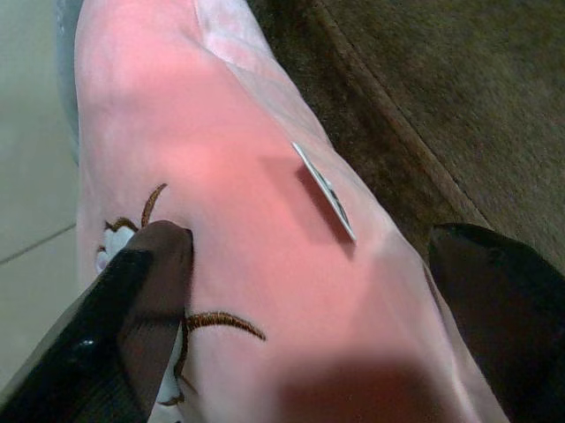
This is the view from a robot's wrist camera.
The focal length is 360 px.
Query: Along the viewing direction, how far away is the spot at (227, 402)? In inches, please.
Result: 3.7 inches
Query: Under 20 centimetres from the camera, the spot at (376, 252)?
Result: yep
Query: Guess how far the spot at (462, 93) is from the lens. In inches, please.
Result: 4.9 inches
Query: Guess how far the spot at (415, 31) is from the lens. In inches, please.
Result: 5.2 inches
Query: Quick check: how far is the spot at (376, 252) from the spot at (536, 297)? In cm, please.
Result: 4.1 centimetres
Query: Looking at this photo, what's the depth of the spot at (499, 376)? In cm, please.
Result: 7.6 centimetres
